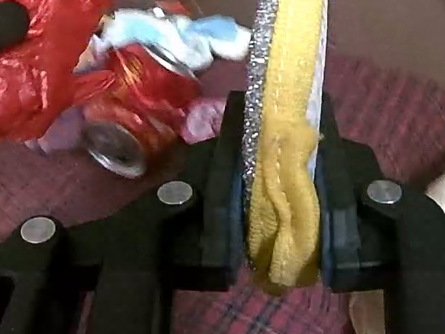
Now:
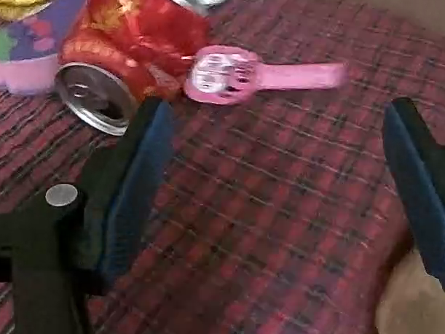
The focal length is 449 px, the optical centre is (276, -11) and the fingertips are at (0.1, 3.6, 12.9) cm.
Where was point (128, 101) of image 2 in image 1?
[138, 148]
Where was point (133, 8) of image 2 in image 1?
[137, 77]
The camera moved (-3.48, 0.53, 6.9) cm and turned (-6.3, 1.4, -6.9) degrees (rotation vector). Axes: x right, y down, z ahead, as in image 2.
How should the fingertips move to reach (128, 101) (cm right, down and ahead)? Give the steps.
Match in image 1: (138, 148)
Lens distortion: too large to triangulate
Depth ~ 22.0 cm
Right of the camera ~ -7.7 cm
Down from the camera ~ 5.8 cm
Offset = (right, down, depth) - fingertips = (-7.7, 5.8, 22.0) - (0.1, 3.6, 12.9) = (-7.8, 2.2, 9.1) cm
If I closed now, would that point be between the fingertips? no
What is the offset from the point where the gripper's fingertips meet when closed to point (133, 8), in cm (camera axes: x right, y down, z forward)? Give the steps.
Match in image 1: (137, 77)
Lens distortion: too large to triangulate
Depth ~ 25.1 cm
Right of the camera ~ -8.3 cm
Down from the camera ~ 1.1 cm
Offset = (right, down, depth) - fingertips = (-8.3, 1.1, 25.1) - (0.1, 3.6, 12.9) = (-8.4, -2.5, 12.2) cm
If I closed now, would that point be between the fingertips? no
